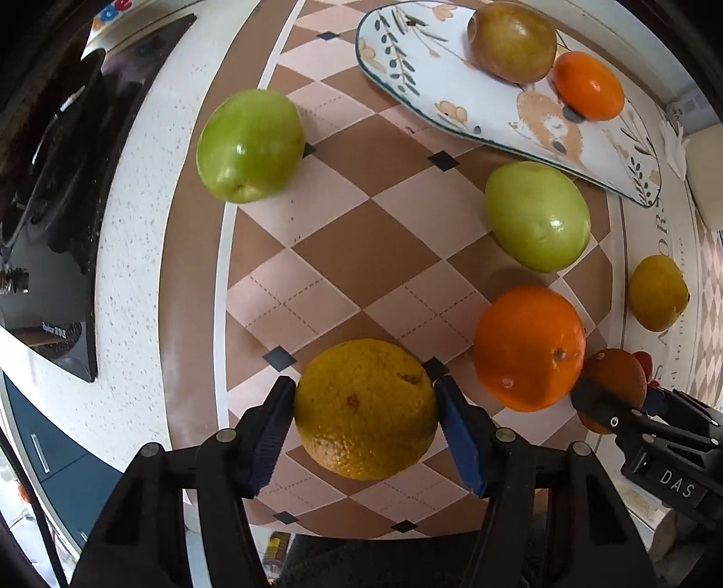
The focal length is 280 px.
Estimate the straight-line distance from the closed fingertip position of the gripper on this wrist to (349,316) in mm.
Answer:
37

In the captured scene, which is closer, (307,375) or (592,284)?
(307,375)

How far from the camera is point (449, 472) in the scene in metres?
0.16

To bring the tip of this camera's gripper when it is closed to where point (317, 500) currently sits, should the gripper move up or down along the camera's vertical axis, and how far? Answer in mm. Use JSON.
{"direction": "down", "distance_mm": 98}

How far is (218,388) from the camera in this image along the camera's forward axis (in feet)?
0.50

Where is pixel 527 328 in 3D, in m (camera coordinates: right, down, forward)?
(0.073, 0.009, 0.108)

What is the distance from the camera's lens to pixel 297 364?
0.15 metres

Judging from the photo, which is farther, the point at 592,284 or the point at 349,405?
the point at 592,284

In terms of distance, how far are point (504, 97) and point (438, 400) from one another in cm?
20.5

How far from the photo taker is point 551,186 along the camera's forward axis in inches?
3.91

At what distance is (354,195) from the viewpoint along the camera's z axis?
0.15 m

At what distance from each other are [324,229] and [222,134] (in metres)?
0.08

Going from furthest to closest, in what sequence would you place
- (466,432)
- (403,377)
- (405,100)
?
(405,100) → (403,377) → (466,432)

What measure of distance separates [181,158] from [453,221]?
192mm

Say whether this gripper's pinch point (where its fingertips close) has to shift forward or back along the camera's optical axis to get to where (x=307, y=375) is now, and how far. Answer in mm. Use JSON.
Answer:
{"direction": "back", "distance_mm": 26}

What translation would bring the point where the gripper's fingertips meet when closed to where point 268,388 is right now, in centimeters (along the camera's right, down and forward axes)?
(-5.6, 1.3, 2.2)

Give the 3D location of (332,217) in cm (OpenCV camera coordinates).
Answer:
(-1.7, -5.0, 14.9)

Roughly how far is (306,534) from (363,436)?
15.7cm

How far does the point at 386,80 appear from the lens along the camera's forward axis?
0.427 ft

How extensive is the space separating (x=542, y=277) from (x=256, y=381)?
0.19 m

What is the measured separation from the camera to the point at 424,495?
157 millimetres

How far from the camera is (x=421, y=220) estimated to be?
5.89 inches

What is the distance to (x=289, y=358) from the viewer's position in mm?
152

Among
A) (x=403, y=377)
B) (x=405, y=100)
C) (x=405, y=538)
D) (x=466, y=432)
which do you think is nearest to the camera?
(x=466, y=432)

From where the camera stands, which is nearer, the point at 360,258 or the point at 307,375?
the point at 307,375

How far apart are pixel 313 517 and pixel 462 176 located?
0.25 meters

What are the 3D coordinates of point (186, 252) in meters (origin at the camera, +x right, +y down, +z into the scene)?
(-0.113, -0.035, 0.149)
